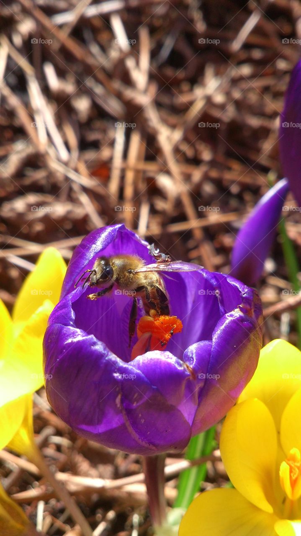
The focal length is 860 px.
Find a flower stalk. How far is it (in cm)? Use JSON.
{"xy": [155, 487], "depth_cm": 10.6}
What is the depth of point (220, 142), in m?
0.20
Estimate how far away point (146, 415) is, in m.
0.09
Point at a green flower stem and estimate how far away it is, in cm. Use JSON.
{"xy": [291, 271], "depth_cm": 14.2}
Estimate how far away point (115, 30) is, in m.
0.20
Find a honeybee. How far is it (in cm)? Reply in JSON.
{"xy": [135, 281], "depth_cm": 10.6}
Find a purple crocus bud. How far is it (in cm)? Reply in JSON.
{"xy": [153, 375], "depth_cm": 9.3}
